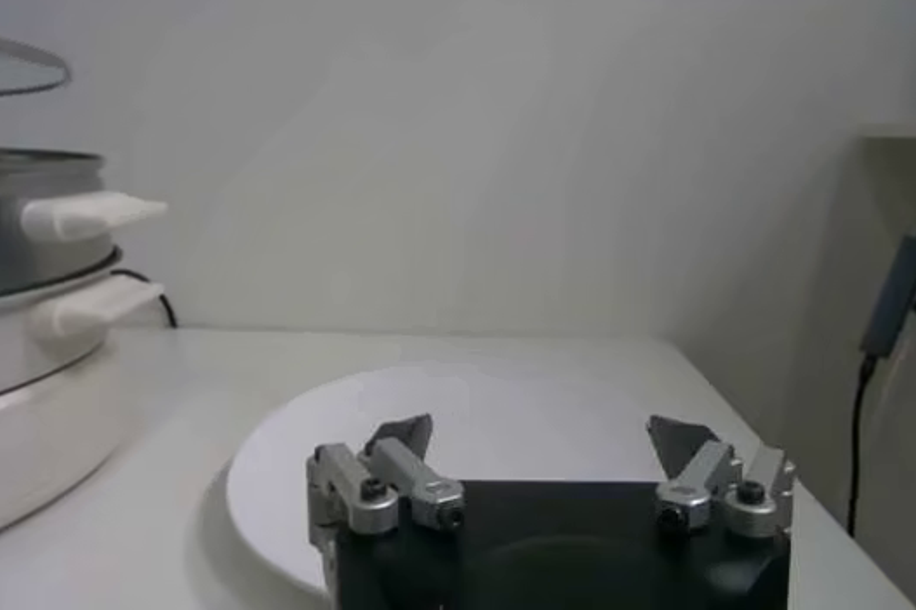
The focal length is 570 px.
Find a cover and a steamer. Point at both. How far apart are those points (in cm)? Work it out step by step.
Cover: at (6, 59), depth: about 62.2 cm
Steamer: at (14, 232), depth: about 32.4 cm
Gap across the image: about 35.1 cm
Depth gap = 62.2 - 32.4 = 29.8 cm
Straight-line distance = sqrt(gap across the image^2 + depth gap^2) = sqrt(35.1^2 + 29.8^2) = 46.0 cm
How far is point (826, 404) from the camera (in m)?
0.790
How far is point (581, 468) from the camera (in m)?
0.438
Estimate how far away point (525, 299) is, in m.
0.721
